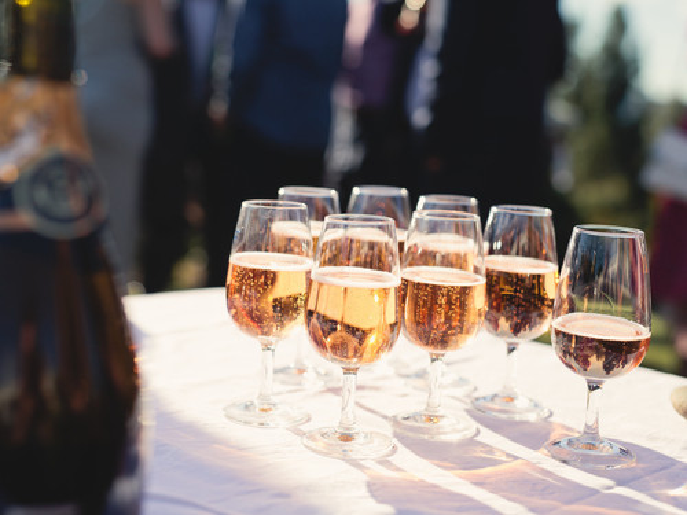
In this photo, does the wine glass stem located at (x=267, y=375) lie less than 0.4 m from the point the shot was taken from? (yes/no) no
For this image, determine the depth of the wine glass located at (x=601, y=330). Report lengths in meters. 0.808 m
Please identify which of the sparkling wine located at (x=352, y=315) and the bottle label is nearest the camera. the bottle label
Give me the range from the camera to the spot at (x=29, y=224). Report lengths in meters. 0.611 m
